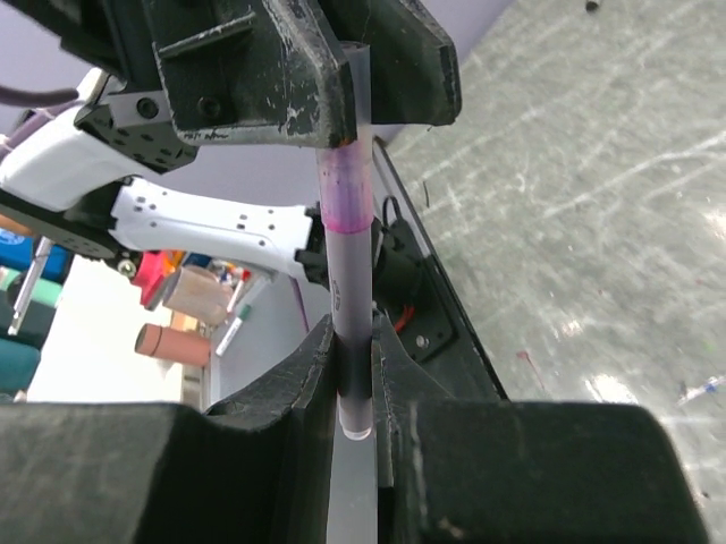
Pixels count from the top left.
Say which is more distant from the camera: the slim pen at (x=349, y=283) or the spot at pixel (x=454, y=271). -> spot at pixel (x=454, y=271)
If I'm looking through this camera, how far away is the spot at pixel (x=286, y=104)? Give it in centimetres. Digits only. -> 8.3
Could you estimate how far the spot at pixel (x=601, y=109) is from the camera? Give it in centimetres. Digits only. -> 41.9
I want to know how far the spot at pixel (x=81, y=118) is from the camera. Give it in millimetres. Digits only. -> 269
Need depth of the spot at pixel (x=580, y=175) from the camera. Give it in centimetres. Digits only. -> 41.1
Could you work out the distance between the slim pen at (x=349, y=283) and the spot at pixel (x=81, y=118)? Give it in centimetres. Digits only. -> 25.2
